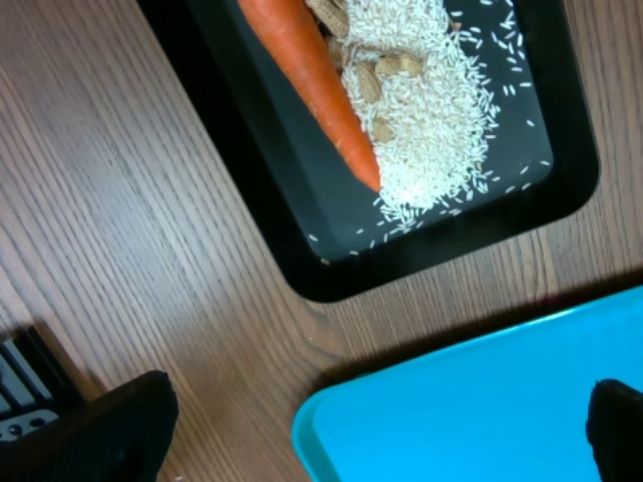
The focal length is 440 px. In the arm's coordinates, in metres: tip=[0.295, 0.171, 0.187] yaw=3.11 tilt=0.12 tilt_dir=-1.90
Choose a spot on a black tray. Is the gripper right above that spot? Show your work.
Black tray: pixel (237, 87)
Where the gripper would land: (372, 192)
Gap right in the image ≈ -0.078 m
Gap up in the image ≈ 0.063 m
Image right, in the arm's axes = (cos(yaw), sin(yaw)) = (cos(3.11), sin(3.11)) = (-1.000, 0.032)
Image up, in the arm's axes = (-sin(yaw), cos(yaw)) = (-0.032, -1.000)
Move = gap right · image right + gap up · image up = -0.078 · (-1.000, 0.032) + 0.063 · (-0.032, -1.000) = (0.076, -0.065) m
Goal = tip + move = (0.295, 0.171) + (0.076, -0.065) = (0.371, 0.106) m
Length of the move = √(0.076² + (-0.065)²) = 0.100 m
Lined up (within 0.02 m)? 0.100 ≥ 0.02, so no
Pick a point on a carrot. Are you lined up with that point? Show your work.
Carrot: pixel (281, 22)
Where the gripper would land: (372, 192)
Gap right in the image ≈ -0.045 m
Gap up in the image ≈ 0.094 m
Image right, in the arm's axes = (cos(yaw), sin(yaw)) = (cos(3.11), sin(3.11)) = (-1.000, 0.032)
Image up, in the arm's axes = (-sin(yaw), cos(yaw)) = (-0.032, -1.000)
Move = gap right · image right + gap up · image up = -0.045 · (-1.000, 0.032) + 0.094 · (-0.032, -1.000) = (0.042, -0.095) m
Goal = tip + move = (0.295, 0.171) + (0.042, -0.095) = (0.337, 0.076) m
Length of the move = √(0.042² + (-0.095)²) = 0.104 m
Lined up (within 0.02 m)? 0.104 ≥ 0.02, so no
